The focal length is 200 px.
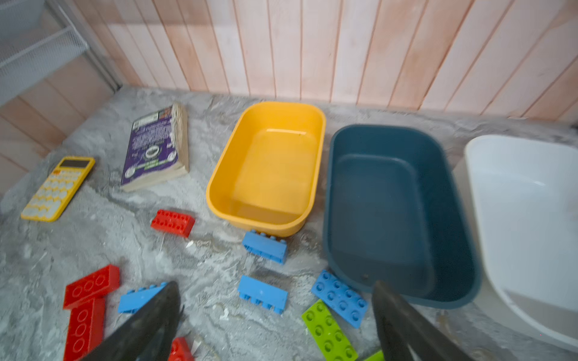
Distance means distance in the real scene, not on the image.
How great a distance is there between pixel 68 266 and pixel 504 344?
2.021 feet

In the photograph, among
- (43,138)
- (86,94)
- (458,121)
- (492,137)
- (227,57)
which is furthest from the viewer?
(86,94)

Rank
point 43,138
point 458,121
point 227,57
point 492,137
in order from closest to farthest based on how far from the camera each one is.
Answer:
point 492,137, point 458,121, point 227,57, point 43,138

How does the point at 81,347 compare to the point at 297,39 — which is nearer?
the point at 81,347

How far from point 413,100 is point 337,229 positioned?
0.36 meters

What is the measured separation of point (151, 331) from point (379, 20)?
1.662ft

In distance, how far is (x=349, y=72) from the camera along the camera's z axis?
459 millimetres

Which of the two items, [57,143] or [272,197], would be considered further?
[57,143]

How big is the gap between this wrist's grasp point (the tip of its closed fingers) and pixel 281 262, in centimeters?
20.0

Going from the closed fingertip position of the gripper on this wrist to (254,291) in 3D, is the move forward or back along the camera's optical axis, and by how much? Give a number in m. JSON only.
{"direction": "forward", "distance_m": 0.165}

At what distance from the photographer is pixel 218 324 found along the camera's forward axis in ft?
0.88

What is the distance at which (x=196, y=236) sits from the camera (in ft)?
1.11

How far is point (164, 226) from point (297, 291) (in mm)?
232

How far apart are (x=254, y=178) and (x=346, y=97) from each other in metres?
0.31

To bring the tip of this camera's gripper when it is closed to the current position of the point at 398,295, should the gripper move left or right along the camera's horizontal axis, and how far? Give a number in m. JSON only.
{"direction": "right", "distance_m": 0.049}

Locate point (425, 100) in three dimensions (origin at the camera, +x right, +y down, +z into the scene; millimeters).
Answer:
(338, -162, 452)

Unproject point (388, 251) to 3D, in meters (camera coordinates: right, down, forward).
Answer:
(0.163, 0.100, 0.289)

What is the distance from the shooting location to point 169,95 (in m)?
0.59

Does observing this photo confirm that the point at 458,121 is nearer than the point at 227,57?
Yes

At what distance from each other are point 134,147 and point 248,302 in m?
0.39

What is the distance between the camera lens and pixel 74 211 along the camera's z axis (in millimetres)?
400

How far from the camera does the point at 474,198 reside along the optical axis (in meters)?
0.25

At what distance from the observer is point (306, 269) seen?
29.3 cm

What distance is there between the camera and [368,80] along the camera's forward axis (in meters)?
0.46

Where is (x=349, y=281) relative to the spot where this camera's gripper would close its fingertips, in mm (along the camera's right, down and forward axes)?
(82, 56, 124)

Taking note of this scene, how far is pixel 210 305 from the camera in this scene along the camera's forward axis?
0.28 m

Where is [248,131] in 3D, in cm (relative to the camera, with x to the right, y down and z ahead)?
(-5.4, -8.7, 41.2)
